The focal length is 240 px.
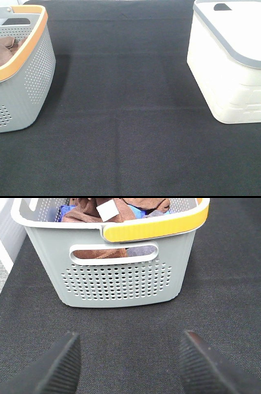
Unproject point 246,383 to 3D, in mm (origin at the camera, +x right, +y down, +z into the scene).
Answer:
(35, 26, 75)

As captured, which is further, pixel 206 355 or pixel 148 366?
pixel 148 366

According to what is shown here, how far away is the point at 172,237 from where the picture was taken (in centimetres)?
31.4

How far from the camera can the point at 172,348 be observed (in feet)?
1.28

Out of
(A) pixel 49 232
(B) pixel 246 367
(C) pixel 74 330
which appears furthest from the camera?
(C) pixel 74 330

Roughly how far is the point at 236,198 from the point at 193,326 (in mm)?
444

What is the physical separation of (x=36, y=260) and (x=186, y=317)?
1.126ft

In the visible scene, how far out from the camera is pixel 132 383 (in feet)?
1.18

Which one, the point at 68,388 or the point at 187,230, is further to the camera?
the point at 187,230

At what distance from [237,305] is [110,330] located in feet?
0.76

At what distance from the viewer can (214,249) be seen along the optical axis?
53.2 cm

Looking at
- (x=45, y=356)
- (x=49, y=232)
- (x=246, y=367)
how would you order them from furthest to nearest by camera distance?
(x=246, y=367) → (x=49, y=232) → (x=45, y=356)

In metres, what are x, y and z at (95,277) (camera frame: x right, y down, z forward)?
(-0.054, -0.029, 0.365)

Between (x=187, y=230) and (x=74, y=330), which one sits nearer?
(x=187, y=230)

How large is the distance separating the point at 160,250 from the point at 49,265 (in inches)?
6.43

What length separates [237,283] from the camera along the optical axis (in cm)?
47.0

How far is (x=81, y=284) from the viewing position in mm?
381

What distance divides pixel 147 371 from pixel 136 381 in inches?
0.85

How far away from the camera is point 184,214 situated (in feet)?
0.95

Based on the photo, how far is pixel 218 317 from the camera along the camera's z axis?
0.42 metres

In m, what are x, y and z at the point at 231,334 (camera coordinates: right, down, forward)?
(0.165, 0.063, 0.403)

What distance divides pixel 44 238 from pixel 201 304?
0.954 ft

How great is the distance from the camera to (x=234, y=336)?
401 millimetres
